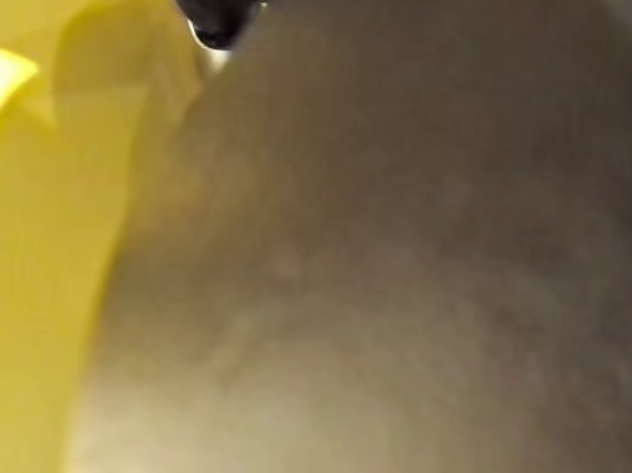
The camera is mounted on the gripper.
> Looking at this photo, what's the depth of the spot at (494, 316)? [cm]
around 6.2 cm
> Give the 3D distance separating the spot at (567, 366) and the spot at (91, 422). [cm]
around 8.4 cm
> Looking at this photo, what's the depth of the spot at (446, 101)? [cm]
around 7.1 cm
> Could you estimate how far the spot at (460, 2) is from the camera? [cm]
around 7.1 cm
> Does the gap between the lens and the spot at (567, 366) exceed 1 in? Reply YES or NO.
YES
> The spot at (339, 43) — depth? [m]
around 0.080 m
